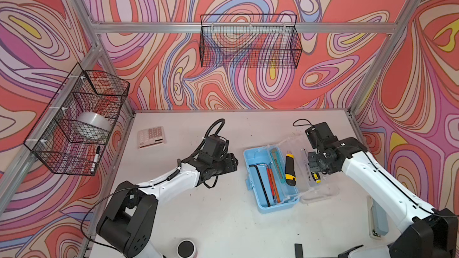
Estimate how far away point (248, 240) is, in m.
0.831
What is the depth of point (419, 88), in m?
0.832
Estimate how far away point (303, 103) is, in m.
1.260
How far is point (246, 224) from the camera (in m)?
0.865
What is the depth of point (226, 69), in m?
1.098
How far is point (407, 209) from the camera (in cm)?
44.0
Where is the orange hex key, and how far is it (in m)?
(276, 191), 0.934 m
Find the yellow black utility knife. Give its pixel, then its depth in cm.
(290, 179), 88.1 cm
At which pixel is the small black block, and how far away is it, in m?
(299, 251), 0.795 m
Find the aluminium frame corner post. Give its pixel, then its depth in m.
(375, 75), 1.089 m
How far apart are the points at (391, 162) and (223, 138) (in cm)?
73.2
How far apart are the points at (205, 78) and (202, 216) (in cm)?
63.4
